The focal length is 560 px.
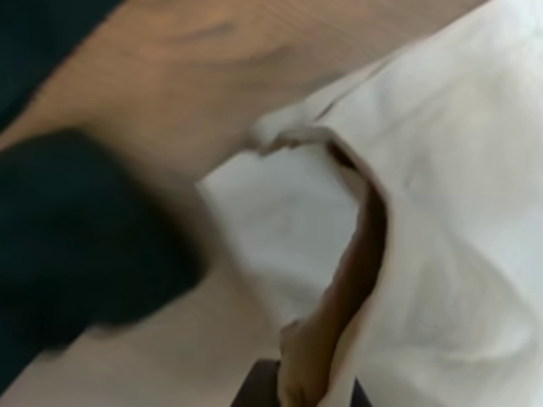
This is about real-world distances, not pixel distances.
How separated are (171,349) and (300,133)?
5.08 inches

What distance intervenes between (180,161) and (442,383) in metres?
0.174

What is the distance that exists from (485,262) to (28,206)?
0.226 metres

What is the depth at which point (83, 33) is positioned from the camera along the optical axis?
28.1 cm

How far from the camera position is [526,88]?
0.274 m

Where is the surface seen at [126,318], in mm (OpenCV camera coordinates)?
(-73, 58, 291)

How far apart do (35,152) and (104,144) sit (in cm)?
3.2

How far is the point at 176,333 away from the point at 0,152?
0.410 feet

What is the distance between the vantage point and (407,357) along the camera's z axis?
280mm

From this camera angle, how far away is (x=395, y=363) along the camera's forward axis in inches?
11.03

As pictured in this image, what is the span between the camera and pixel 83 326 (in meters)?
0.292

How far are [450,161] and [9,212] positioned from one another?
218 millimetres

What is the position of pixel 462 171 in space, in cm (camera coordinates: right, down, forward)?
(9.7, -1.6, 27.9)

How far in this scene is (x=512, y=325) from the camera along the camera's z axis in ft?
0.910

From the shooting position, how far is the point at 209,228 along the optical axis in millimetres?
288

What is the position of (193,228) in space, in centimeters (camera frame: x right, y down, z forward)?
(-3.9, 1.3, 28.9)

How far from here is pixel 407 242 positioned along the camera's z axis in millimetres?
278

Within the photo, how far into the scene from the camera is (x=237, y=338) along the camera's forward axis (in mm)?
291
